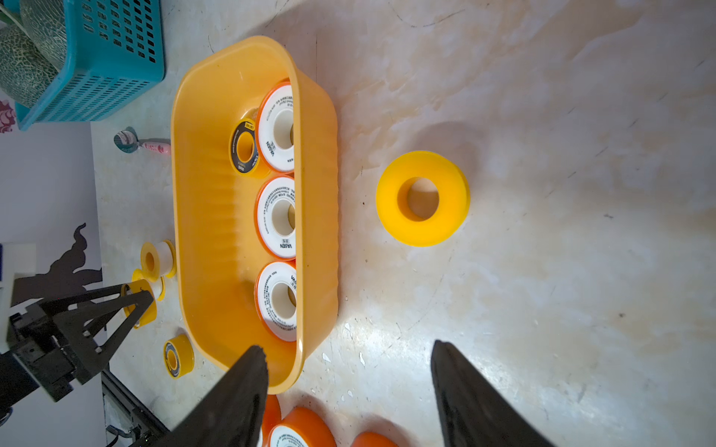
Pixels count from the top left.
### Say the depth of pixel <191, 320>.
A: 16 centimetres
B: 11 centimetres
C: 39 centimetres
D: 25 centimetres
D

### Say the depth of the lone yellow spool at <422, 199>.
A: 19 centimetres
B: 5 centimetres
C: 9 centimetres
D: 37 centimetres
A

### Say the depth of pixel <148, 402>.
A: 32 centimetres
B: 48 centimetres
B

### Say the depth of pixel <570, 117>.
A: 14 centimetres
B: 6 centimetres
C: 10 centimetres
A

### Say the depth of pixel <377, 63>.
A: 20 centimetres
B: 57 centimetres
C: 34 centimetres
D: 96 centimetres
A

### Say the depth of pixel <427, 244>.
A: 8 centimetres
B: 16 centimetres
B

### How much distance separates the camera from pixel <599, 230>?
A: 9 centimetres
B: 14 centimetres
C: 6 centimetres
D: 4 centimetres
B

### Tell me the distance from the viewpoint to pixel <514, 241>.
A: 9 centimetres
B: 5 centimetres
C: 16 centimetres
C

